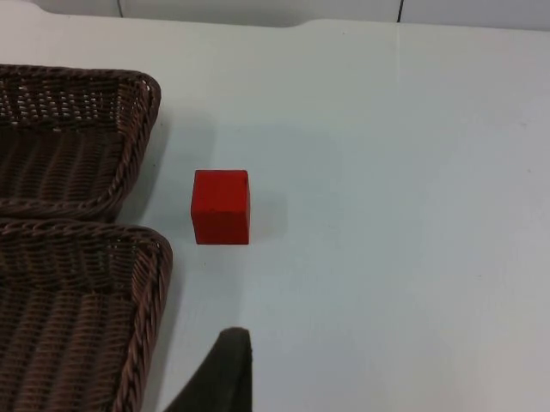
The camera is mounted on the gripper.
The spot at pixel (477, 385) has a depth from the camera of 40 cm.
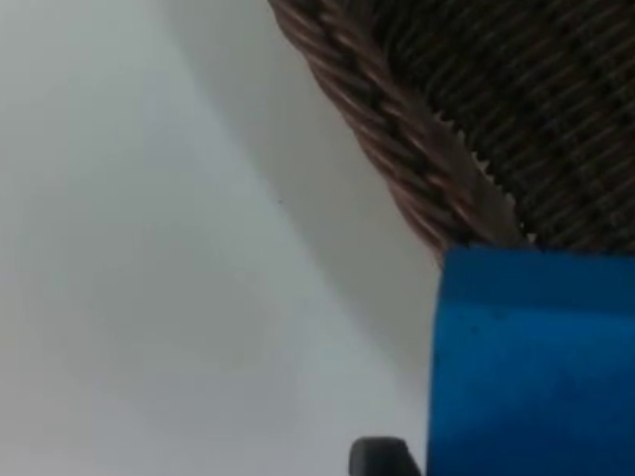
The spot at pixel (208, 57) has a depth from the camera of 32 cm.
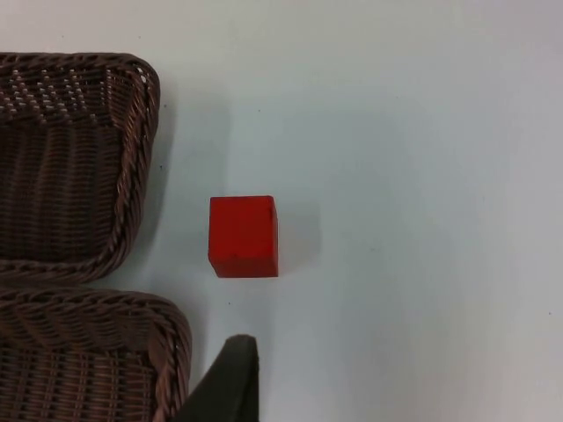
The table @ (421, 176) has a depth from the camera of 46 cm.
